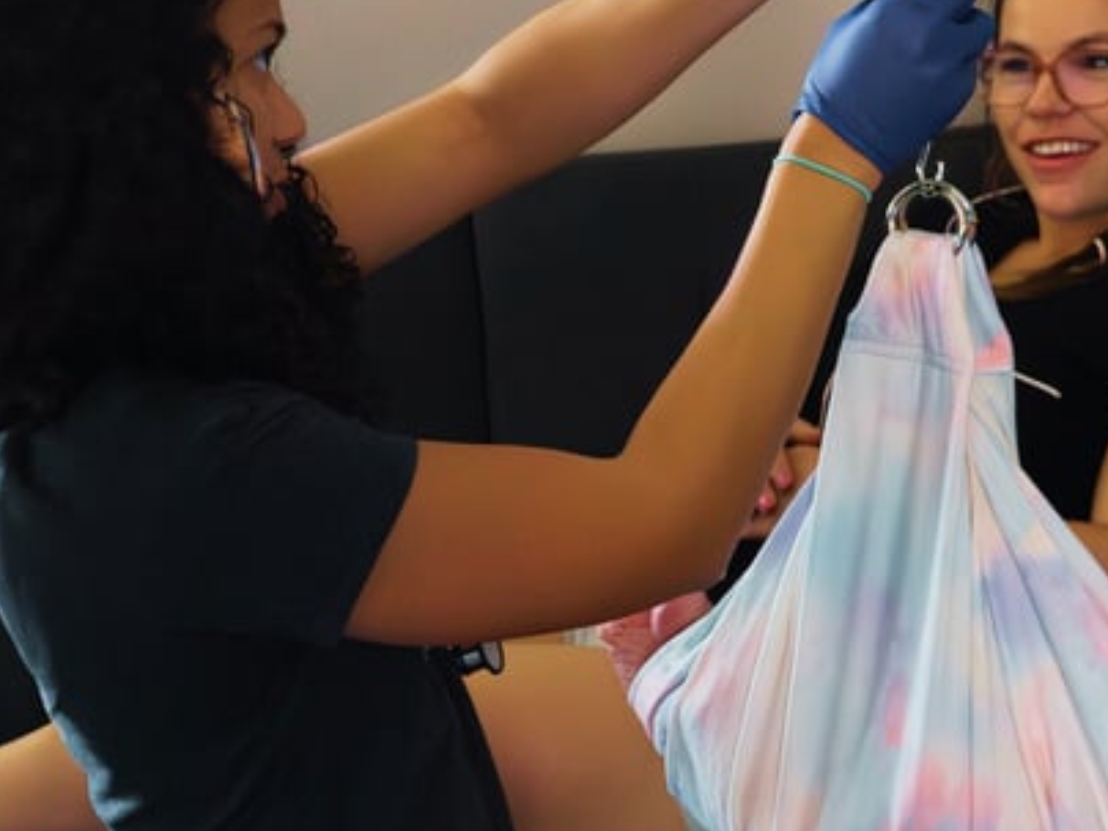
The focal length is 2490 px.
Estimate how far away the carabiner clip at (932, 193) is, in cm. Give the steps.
Opposite edges: (932, 152), (932, 235)
Physical size: about 5.3 cm
Size in the image = 235 - 152 = 83 px
Distance = focal length * physical size / size in the image = 2490 * 5.3 / 83 = 159.0 cm
